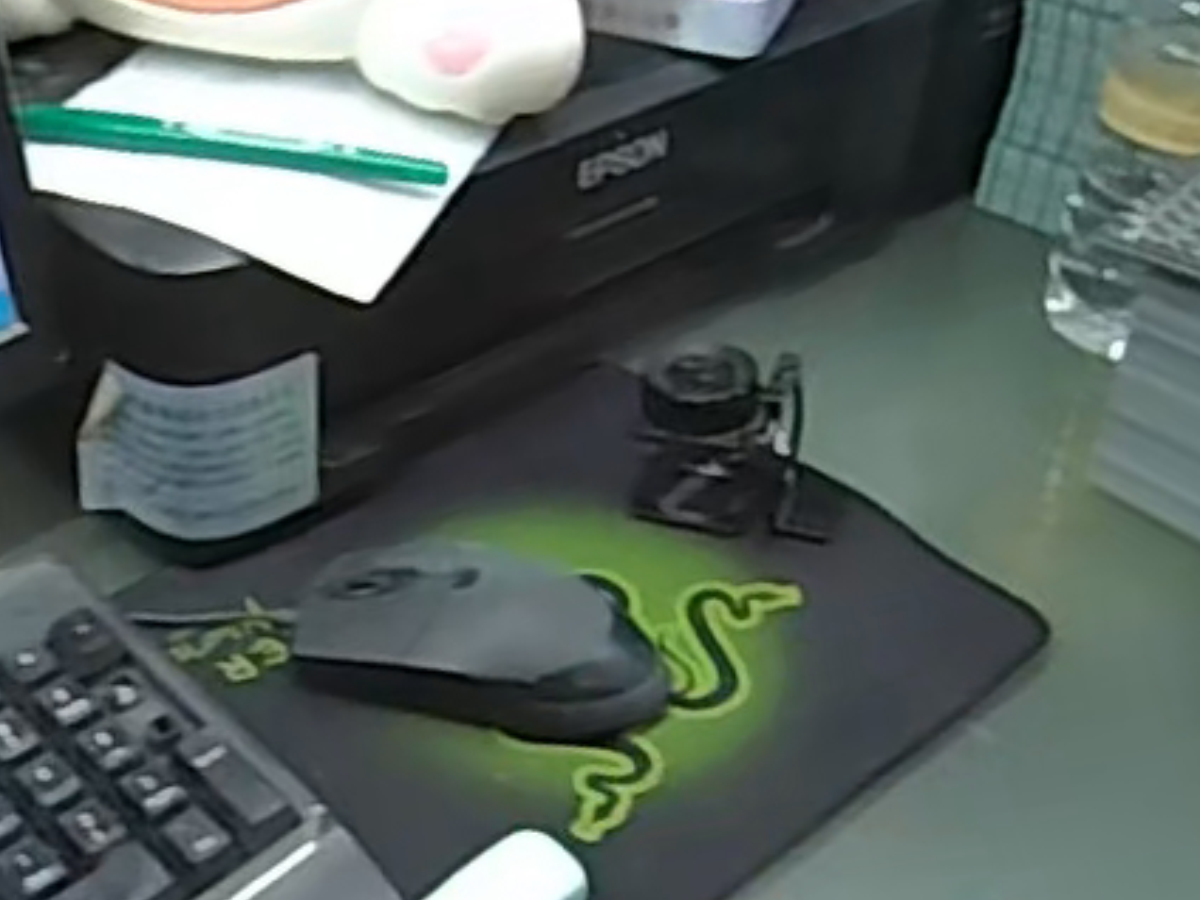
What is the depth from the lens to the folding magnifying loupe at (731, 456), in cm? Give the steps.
Edges: (731, 345), (731, 539)
True size parallel to the image plane ≈ 6.6 cm
Size in pixels = 539 - 345 = 194 px
Focal length ≈ 1650 px
Depth = focal length · true size / size in pixels = 1650 · 6.6 / 194 = 56.1 cm
